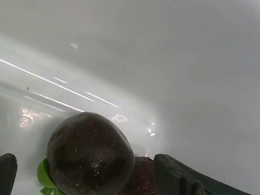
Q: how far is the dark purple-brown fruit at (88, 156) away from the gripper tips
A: 0.3 centimeters
